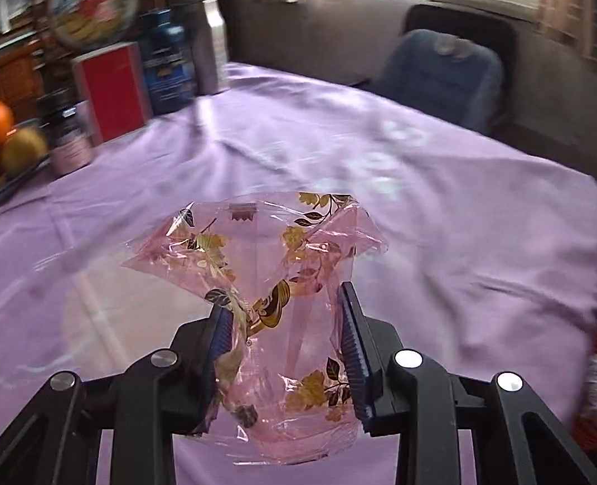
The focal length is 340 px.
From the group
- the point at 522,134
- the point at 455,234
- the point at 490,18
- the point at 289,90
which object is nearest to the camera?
the point at 455,234

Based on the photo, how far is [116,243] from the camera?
28.9 cm

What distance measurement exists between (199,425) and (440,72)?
1130 millimetres

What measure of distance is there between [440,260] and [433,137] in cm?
21.1

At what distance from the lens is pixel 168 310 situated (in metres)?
0.236

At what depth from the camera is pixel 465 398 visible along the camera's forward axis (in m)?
0.069

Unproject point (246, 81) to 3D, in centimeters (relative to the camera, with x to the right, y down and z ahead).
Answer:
(-10.2, -31.4, 61.2)

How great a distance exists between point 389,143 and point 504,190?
6.09 inches

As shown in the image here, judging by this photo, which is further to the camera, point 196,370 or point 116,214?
point 116,214

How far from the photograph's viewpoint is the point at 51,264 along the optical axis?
26.8cm

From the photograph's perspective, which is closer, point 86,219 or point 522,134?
point 86,219

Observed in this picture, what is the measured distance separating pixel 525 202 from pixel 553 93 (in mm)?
862

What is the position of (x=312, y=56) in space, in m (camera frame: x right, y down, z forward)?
(0.070, -0.849, 1.407)

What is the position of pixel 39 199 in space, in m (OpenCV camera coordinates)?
(-0.332, -0.046, 0.346)

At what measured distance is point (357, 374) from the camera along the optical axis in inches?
3.22

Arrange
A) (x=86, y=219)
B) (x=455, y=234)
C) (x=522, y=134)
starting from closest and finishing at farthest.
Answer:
(x=455, y=234) < (x=86, y=219) < (x=522, y=134)

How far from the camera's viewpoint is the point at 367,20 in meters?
1.111

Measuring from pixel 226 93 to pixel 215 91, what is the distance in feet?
0.078

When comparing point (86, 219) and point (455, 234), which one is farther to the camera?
point (86, 219)

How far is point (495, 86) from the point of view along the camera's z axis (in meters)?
0.795

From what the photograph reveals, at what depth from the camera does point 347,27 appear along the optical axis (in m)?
1.191

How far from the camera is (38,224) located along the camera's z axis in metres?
0.311

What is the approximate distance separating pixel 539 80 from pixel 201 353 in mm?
1186
